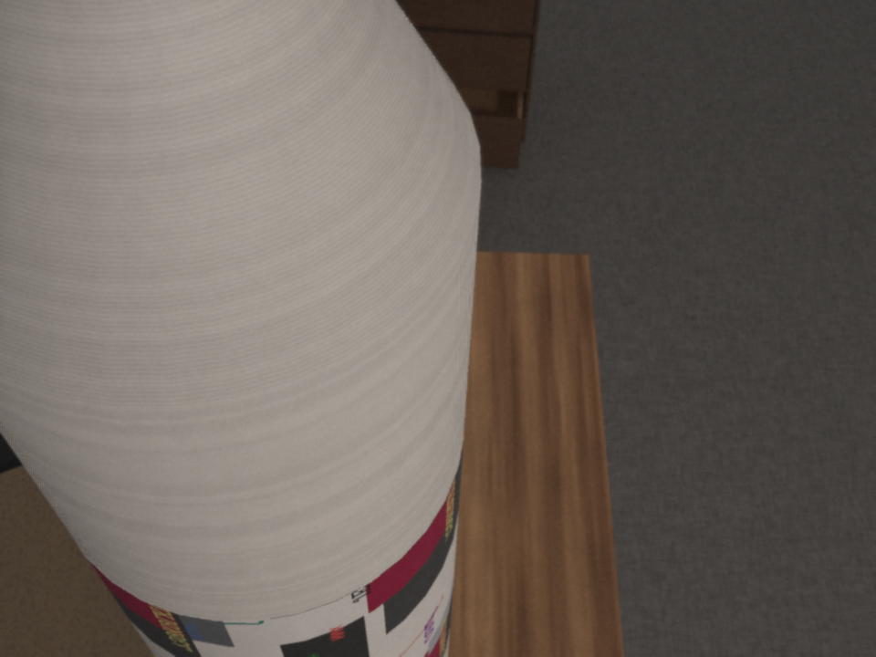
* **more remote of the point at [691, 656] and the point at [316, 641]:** point at [691, 656]
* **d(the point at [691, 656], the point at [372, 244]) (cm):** 128.2
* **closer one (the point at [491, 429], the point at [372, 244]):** point at [372, 244]
